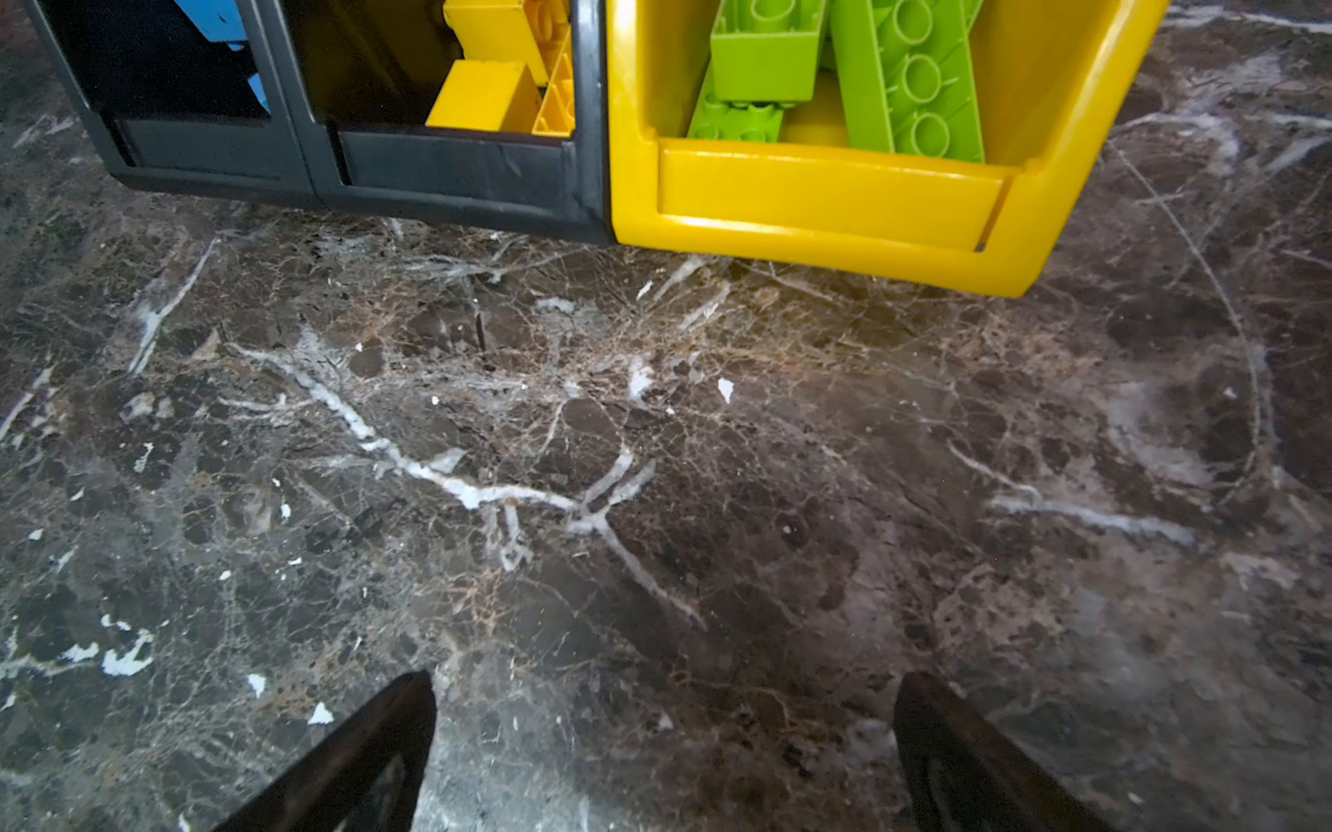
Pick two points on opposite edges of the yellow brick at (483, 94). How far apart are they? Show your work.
Physical size ≈ 3.7 cm
Endpoints: (440, 93), (539, 97)
Size in pixels = √((539 - 440)² + (97 - 93)²) = 99 px
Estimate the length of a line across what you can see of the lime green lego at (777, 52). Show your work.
Physical size ≈ 3.2 cm
Endpoints: (711, 52), (820, 52)
Size in pixels = 820 - 711 = 109 px
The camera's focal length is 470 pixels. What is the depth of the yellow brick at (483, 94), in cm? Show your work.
Depth = focal length · physical size / size in pixels = 470 · 3.7 / 99 = 17.6 cm
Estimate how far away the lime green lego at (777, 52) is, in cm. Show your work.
Depth = focal length · physical size / size in pixels = 470 · 3.2 / 109 = 13.8 cm
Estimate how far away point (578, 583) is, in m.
0.148
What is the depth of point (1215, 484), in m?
0.126
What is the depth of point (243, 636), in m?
0.162
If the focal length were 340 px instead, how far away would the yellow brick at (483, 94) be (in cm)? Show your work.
Depth = focal length · physical size / size in pixels = 340 · 3.7 / 99 = 12.7 cm
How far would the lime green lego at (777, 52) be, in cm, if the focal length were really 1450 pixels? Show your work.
Depth = focal length · physical size / size in pixels = 1450 · 3.2 / 109 = 42.6 cm
